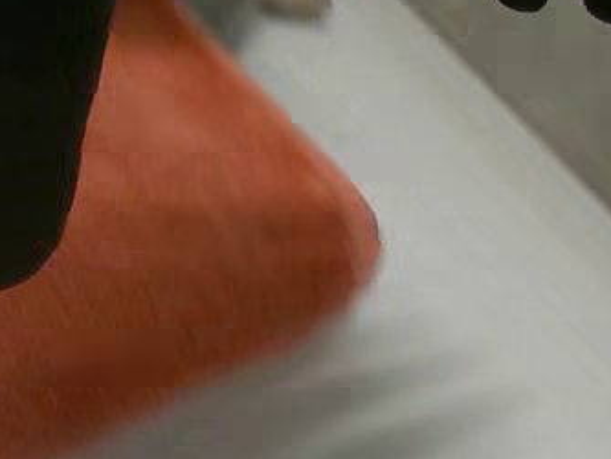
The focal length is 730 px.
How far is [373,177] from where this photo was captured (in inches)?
16.28

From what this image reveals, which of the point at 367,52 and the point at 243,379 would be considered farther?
the point at 367,52

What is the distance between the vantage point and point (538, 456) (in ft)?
0.964

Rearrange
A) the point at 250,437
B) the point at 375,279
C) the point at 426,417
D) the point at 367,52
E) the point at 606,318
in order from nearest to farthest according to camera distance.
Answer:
the point at 250,437 → the point at 426,417 → the point at 375,279 → the point at 606,318 → the point at 367,52

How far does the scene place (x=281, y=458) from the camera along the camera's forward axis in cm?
22.6

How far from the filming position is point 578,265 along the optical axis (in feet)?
1.611

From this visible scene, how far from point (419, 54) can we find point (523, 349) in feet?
1.313

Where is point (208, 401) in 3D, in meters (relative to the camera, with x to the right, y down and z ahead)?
(-0.030, 0.053, 0.229)

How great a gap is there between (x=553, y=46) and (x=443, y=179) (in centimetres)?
31.7

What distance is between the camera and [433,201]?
43.4 cm

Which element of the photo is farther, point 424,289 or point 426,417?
point 424,289

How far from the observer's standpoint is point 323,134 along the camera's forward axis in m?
0.421

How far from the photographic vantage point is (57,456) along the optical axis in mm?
189

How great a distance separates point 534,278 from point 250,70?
0.691 feet

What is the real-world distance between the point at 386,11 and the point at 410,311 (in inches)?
19.34

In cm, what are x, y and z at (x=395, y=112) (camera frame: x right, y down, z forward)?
(6.5, -8.3, 51.5)

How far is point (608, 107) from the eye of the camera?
65.9 centimetres

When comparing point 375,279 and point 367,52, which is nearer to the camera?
point 375,279

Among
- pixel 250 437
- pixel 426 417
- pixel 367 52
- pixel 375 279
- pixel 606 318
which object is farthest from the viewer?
pixel 367 52

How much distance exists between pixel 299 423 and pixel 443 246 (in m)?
0.180

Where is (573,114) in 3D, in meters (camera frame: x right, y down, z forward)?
(0.263, -0.113, 0.685)

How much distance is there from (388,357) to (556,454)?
0.291 feet

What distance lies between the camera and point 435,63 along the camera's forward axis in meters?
0.691
